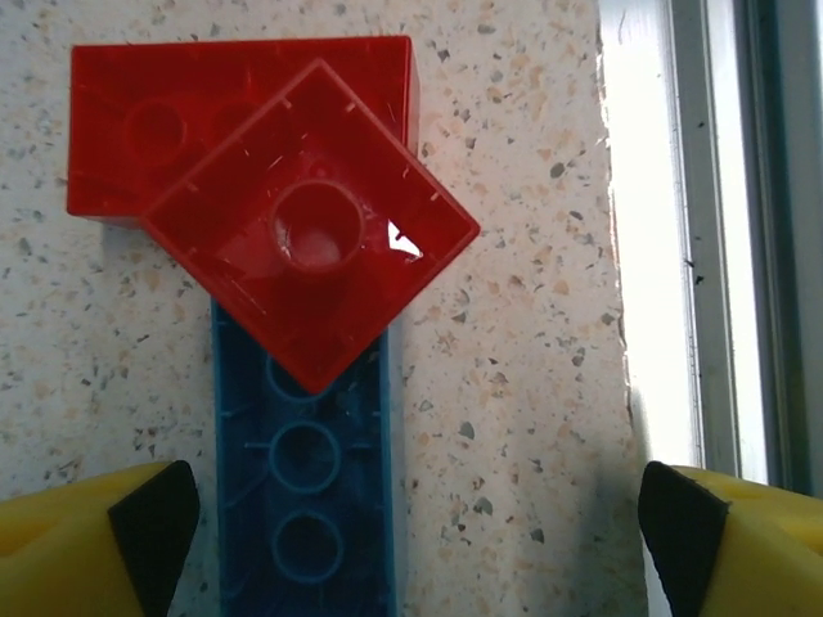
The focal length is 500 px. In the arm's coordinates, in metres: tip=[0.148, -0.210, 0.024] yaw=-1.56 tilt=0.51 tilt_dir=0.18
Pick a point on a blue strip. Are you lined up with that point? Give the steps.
Blue strip: pixel (310, 514)
Where the gripper would land: (422, 477)
Error right in the image ≈ -0.018 m
Error up in the image ≈ -0.002 m
Image right, in the arm's axes = (cos(yaw), sin(yaw)) = (cos(-1.56), sin(-1.56)) = (0.011, -1.000)
Image up, in the arm's axes = (-sin(yaw), cos(yaw)) = (1.000, 0.011)
Move = error right · image right + error up · image up = -0.018 · (0.011, -1.000) + (-0.002) · (1.000, 0.011) = (-0.002, 0.018) m
Goal = tip + move = (0.148, -0.210) + (-0.002, 0.018) = (0.146, -0.192) m
Distance to move = √((-0.002)² + 0.018²) = 0.018 m
Lined up (within 0.02 m)? 0.018 < 0.02, so yes
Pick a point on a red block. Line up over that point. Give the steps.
Red block: pixel (129, 129)
Where the gripper would land: (422, 477)
Error right in the image ≈ -0.053 m
Error up in the image ≈ 0.068 m
Image right, in the arm's axes = (cos(yaw), sin(yaw)) = (cos(-1.56), sin(-1.56)) = (0.011, -1.000)
Image up, in the arm's axes = (-sin(yaw), cos(yaw)) = (1.000, 0.011)
Move = error right · image right + error up · image up = -0.053 · (0.011, -1.000) + 0.068 · (1.000, 0.011) = (0.067, 0.054) m
Goal = tip + move = (0.148, -0.210) + (0.067, 0.054) = (0.215, -0.156) m
Distance to move = √(0.067² + 0.054²) = 0.086 m
Lined up to begin with (within 0.02 m)? 0.086 ≥ 0.02, so no
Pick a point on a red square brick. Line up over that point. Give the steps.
Red square brick: pixel (310, 233)
Where the gripper would land: (422, 477)
Error right in the image ≈ -0.013 m
Error up in the image ≈ 0.044 m
Image right, in the arm's axes = (cos(yaw), sin(yaw)) = (cos(-1.56), sin(-1.56)) = (0.011, -1.000)
Image up, in the arm's axes = (-sin(yaw), cos(yaw)) = (1.000, 0.011)
Move = error right · image right + error up · image up = -0.013 · (0.011, -1.000) + 0.044 · (1.000, 0.011) = (0.044, 0.013) m
Goal = tip + move = (0.148, -0.210) + (0.044, 0.013) = (0.192, -0.197) m
Distance to move = √(0.044² + 0.013²) = 0.046 m
Lined up to begin with (within 0.02 m)? 0.046 ≥ 0.02, so no
